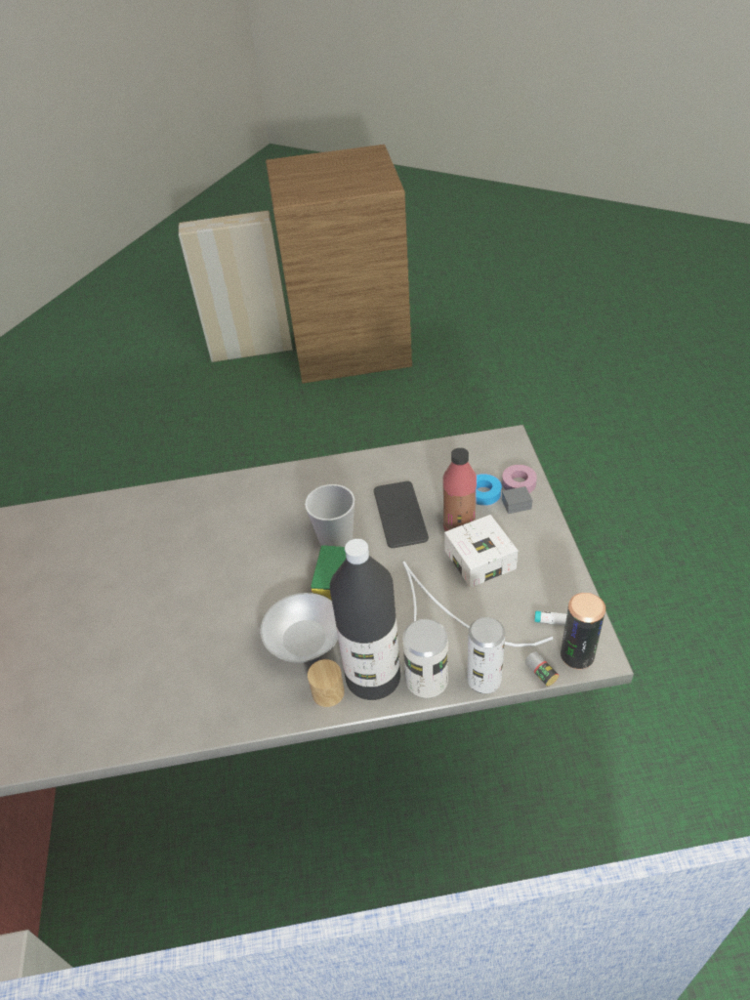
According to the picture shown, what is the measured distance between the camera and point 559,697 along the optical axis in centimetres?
205.2

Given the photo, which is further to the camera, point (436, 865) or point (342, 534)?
point (436, 865)

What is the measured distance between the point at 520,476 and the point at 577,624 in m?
0.44

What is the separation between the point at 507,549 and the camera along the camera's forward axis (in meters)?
1.38

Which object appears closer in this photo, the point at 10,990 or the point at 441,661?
the point at 10,990

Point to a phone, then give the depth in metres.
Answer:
(400, 515), 1.512 metres

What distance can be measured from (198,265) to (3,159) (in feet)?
3.26

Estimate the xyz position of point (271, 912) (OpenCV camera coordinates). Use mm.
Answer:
(-221, 884, 1744)

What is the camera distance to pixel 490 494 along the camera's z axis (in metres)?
1.52

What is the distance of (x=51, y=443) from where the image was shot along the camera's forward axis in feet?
9.43

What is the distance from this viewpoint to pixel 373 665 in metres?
1.19

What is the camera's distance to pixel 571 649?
4.061 ft

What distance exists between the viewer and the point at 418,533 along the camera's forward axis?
4.846 feet

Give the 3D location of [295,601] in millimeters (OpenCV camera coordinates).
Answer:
(-133, 169, 1364)

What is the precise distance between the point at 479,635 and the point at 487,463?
51.6 cm

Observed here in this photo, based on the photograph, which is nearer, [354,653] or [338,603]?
[338,603]

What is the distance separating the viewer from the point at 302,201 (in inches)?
100.13

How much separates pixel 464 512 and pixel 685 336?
6.641 ft
